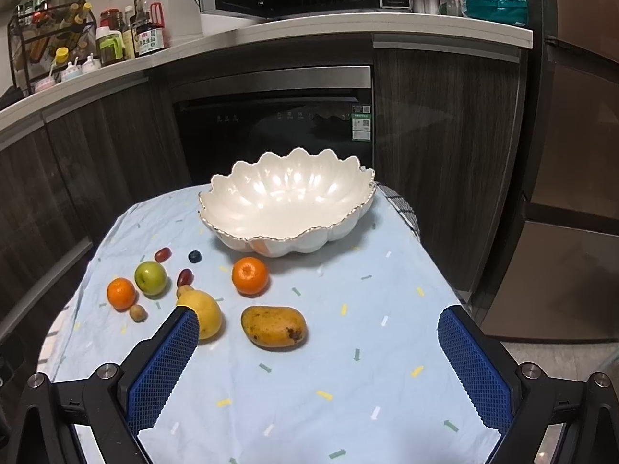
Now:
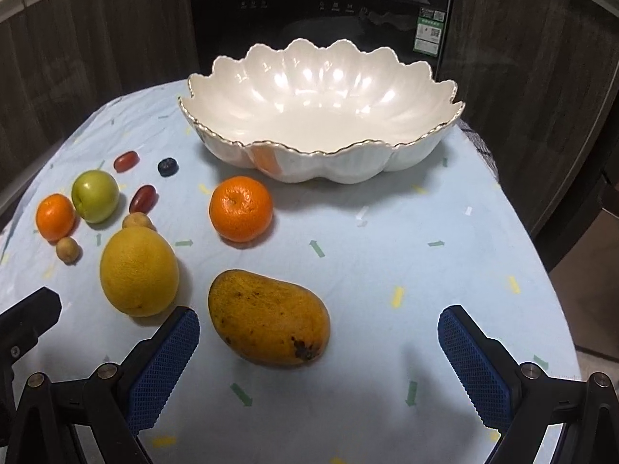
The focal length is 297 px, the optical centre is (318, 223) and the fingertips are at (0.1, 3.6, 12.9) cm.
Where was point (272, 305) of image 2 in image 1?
[275, 315]
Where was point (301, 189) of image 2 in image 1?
[283, 261]
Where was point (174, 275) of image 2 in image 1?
[220, 313]
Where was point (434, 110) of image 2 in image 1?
[361, 193]
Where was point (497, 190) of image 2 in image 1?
[410, 237]
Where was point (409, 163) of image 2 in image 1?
[342, 234]
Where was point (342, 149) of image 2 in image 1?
[300, 234]
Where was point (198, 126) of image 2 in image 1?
[218, 232]
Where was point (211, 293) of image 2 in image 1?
[242, 318]
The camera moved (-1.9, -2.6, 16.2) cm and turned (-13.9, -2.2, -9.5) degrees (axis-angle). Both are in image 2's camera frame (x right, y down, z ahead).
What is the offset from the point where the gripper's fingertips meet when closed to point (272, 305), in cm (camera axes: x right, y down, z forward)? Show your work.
Match in image 1: (275, 315)
Lens distortion: too large to triangulate
Estimated depth ≈ 14.4 cm
Right of the camera = (x - centre x) * depth / focal length = (272 - 318) * 14.4 / 297 = -2.2 cm
Down from the camera = (y - centre y) * depth / focal length = (305 - 223) * 14.4 / 297 = 4.0 cm
From the fingertips = (right, down, depth) - fingertips = (-2.2, 4.0, 14.4) - (0.1, 3.6, 12.9) = (-2.3, 0.4, 1.5) cm
Between the fingers? maybe
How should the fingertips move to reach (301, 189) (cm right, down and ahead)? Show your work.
Match in image 1: (283, 261)
Lens distortion: small
Without the rotation = (283, 261) rotated by (13.9, 2.2, 9.5) degrees = (295, 184)
Disparity in x = 295 - 301 = -6 px, too small to triangulate
Estimated depth ≈ 25.2 cm
Right of the camera = (x - centre x) * depth / focal length = (301 - 318) * 25.2 / 297 = -1.4 cm
Down from the camera = (y - centre y) * depth / focal length = (189 - 223) * 25.2 / 297 = -2.9 cm
From the fingertips = (right, down, depth) - fingertips = (-1.4, -2.9, 25.2) - (0.1, 3.6, 12.9) = (-1.5, -6.5, 12.3) cm
Between the fingers? no
